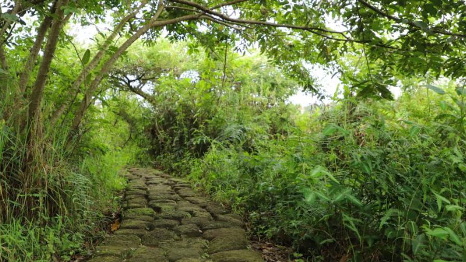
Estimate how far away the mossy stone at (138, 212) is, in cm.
399.8
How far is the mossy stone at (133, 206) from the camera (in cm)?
431.6
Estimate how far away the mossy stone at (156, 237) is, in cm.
318.8
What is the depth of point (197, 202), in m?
4.715
